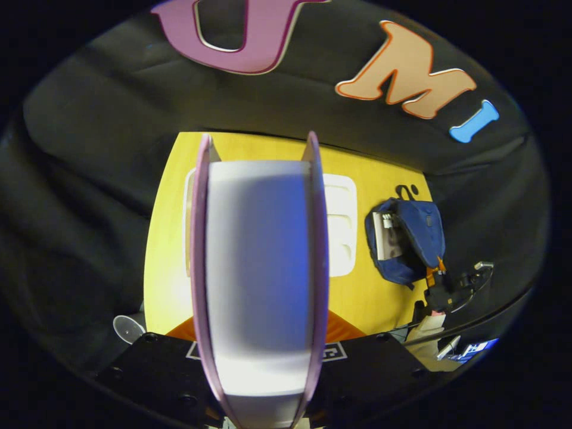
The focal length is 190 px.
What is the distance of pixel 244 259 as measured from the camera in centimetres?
8.1

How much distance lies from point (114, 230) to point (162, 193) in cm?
36.0

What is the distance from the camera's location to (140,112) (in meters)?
0.314

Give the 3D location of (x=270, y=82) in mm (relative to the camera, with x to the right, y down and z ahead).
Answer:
(-22, -311, 306)

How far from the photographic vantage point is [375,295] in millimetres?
516

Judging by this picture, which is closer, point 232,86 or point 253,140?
point 232,86

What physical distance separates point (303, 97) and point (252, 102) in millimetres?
120

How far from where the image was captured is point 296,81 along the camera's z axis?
0.989ft

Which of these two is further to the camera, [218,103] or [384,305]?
[384,305]

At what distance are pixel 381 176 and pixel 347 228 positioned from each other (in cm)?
44.0

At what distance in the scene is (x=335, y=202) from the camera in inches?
15.33

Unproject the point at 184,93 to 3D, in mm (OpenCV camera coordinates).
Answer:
(-221, -320, 306)

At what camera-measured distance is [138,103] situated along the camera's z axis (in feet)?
0.922

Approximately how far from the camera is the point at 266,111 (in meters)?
0.414

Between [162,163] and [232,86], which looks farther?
[162,163]

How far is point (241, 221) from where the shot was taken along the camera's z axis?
8.3 centimetres

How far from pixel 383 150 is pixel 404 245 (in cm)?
37.7

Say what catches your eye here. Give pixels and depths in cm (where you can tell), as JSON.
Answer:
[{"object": "white bookshelf", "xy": [341, 226], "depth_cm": 39.0}, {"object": "blue schoolbag", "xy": [410, 238]}, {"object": "yellow table", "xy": [165, 262], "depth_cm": 38.9}]
